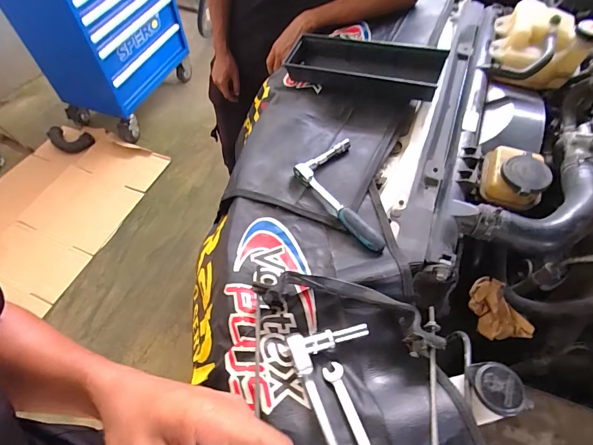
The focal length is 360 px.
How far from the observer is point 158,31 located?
1640 millimetres

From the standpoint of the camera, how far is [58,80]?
1544mm

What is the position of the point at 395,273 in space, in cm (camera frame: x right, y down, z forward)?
(12.1, 6.2, 45.1)

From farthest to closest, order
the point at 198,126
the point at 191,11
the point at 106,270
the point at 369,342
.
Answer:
the point at 191,11 → the point at 198,126 → the point at 106,270 → the point at 369,342

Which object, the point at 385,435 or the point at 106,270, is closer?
the point at 385,435

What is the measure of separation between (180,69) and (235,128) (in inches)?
39.62

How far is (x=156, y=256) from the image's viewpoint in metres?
1.563

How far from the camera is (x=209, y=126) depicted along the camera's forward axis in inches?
75.12

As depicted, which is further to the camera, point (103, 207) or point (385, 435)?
point (103, 207)

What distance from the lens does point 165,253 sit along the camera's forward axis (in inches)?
62.27

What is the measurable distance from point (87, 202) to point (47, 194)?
18.6cm

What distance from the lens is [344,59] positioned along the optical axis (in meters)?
0.694

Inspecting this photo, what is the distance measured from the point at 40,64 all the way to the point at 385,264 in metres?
1.672

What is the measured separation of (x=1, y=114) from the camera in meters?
1.689

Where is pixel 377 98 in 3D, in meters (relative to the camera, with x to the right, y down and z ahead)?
(0.140, -0.215, 0.637)

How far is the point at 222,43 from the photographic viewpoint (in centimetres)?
102.8

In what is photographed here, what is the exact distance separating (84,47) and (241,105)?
0.725 m

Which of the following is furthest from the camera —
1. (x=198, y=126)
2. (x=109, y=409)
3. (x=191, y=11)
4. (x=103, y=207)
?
(x=191, y=11)

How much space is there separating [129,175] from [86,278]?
533 mm

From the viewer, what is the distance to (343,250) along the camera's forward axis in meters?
0.503

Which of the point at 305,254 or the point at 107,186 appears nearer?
the point at 305,254

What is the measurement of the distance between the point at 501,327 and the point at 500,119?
395 mm

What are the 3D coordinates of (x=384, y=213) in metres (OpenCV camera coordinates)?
(0.127, -0.013, 0.531)
